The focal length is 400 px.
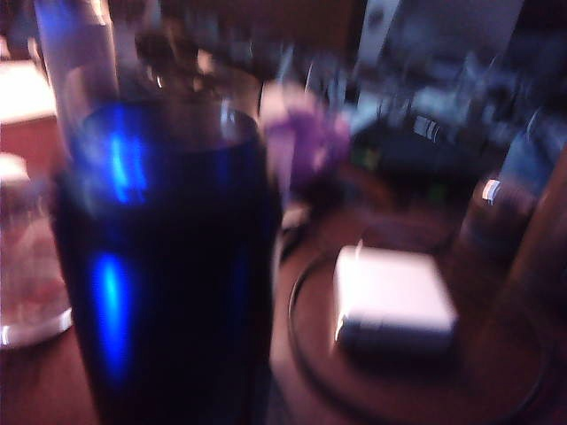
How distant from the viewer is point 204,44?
2.862 feet

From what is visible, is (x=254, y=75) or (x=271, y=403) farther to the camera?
(x=254, y=75)

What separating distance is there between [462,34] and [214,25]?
60.8cm

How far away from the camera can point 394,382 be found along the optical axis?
0.260 metres

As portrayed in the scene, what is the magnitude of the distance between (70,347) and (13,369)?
32 millimetres

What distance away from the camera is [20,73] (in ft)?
2.465

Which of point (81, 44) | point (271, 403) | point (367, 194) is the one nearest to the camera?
point (271, 403)

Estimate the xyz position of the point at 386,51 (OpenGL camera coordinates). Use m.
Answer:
(0.281, 0.458, -1.161)

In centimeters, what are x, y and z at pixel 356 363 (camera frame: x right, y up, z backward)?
(4.6, -10.2, -27.1)

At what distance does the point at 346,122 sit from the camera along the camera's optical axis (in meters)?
0.498

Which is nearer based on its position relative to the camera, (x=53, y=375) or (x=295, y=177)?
(x=53, y=375)

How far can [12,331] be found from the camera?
0.257m

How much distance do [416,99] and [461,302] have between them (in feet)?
1.868

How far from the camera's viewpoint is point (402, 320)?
273 millimetres

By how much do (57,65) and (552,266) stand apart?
0.489 meters

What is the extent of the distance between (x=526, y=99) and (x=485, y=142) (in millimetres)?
119

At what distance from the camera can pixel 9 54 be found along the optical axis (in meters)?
0.873

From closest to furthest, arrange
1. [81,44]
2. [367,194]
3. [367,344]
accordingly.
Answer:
[367,344] < [81,44] < [367,194]

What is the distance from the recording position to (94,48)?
40.2cm

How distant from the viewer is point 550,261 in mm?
333

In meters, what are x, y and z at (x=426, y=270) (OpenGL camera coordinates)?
(0.111, -0.048, -0.324)

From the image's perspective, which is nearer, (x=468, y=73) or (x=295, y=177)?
(x=295, y=177)

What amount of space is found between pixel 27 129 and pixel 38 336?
1.327 ft
